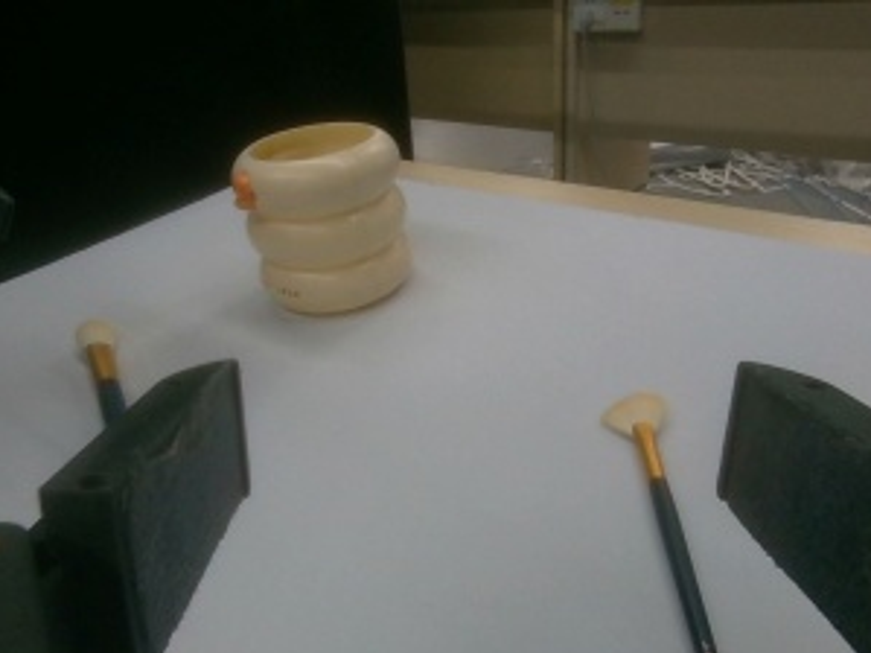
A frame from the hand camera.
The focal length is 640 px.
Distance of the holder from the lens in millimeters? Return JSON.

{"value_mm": 370}

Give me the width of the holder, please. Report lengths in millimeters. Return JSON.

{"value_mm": 94}

